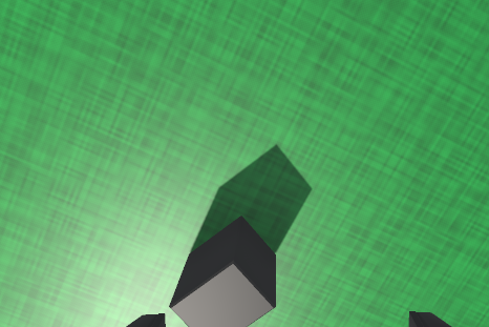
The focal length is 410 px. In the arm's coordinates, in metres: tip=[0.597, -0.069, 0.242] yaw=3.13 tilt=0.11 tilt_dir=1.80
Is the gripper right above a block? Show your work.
Block: pixel (227, 280)
Where the gripper would land: (279, 137)
Gap right in the picture ≈ -0.033 m
Gap up in the picture ≈ -0.071 m
Picture right, in the arm's axes = (cos(yaw), sin(yaw)) = (cos(3.13), sin(3.13)) = (-1.000, 0.012)
Picture up, in the arm's axes = (-sin(yaw), cos(yaw)) = (-0.012, -1.000)
Move = gap right × picture right + gap up × picture up = -0.033 × (-1.000, 0.012) + (-0.071) × (-0.012, -1.000) = (0.034, 0.071) m
Target = tip + move = (0.597, -0.069) + (0.034, 0.071) = (0.631, 0.002) m
Distance to move = √(0.034² + 0.071²) = 0.079 m
Lined up (within 0.02 m)? 0.079 ≥ 0.02, so no
